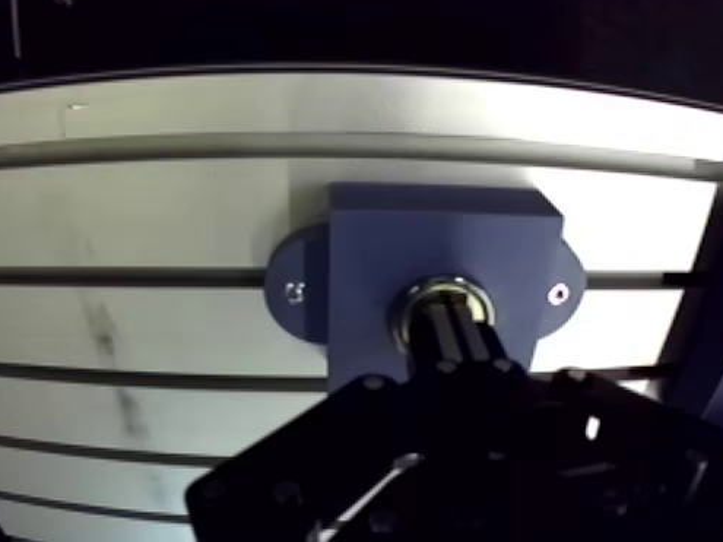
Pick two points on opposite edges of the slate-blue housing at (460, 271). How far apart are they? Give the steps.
Actual size: about 11.5 cm
Endpoints: (264, 296), (577, 257)
Size in pixels = sqrt((577 - 264)^2 + (296 - 257)^2) = 315 px
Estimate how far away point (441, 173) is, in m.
0.186
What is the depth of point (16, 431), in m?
0.240
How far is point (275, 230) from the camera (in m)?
0.194
